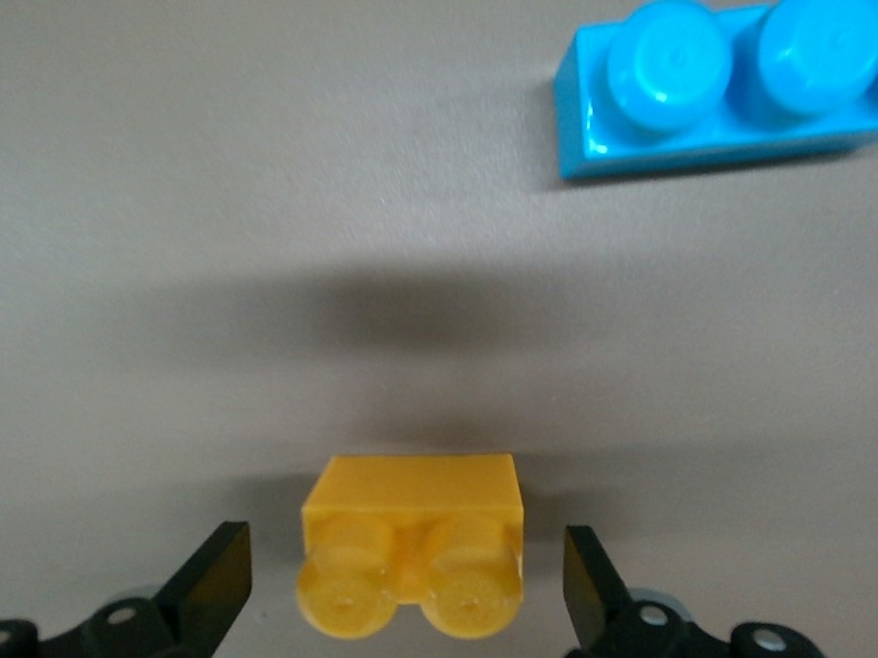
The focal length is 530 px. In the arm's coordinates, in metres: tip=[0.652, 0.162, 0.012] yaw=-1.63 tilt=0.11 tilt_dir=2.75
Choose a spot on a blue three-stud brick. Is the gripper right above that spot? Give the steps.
Blue three-stud brick: at (681, 85)
Where the gripper would land: (409, 535)
Offset right in the image: about 0.065 m
Offset up in the image: about 0.122 m
Image right, in the arm's axes = (cos(yaw), sin(yaw)) = (cos(-1.63), sin(-1.63)) = (-0.059, -0.998)
Image up, in the arm's axes = (-sin(yaw), cos(yaw)) = (0.998, -0.059)
Move = offset right * image right + offset up * image up = 0.065 * (-0.059, -0.998) + 0.122 * (0.998, -0.059) = (0.118, -0.072) m
Target = tip + move = (0.652, 0.162) + (0.118, -0.072) = (0.770, 0.090) m
Distance to move = sqrt(0.118^2 + (-0.072)^2) = 0.138 m
Lined up (within 0.02 m)? 0.138 >= 0.02, so no
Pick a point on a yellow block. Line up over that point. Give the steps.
Yellow block: at (425, 531)
Where the gripper would land: (409, 535)
Offset right in the image: about 0.007 m
Offset up in the image: about 0.007 m
Image right, in the arm's axes = (cos(yaw), sin(yaw)) = (cos(-1.63), sin(-1.63)) = (-0.059, -0.998)
Image up, in the arm's axes = (-sin(yaw), cos(yaw)) = (0.998, -0.059)
Move = offset right * image right + offset up * image up = 0.007 * (-0.059, -0.998) + 0.007 * (0.998, -0.059) = (0.007, -0.007) m
Target = tip + move = (0.652, 0.162) + (0.007, -0.007) = (0.659, 0.155) m
Distance to move = sqrt(0.007^2 + (-0.007)^2) = 0.010 m
Lined up before the move (within 0.02 m)? 0.010 < 0.02, so yes
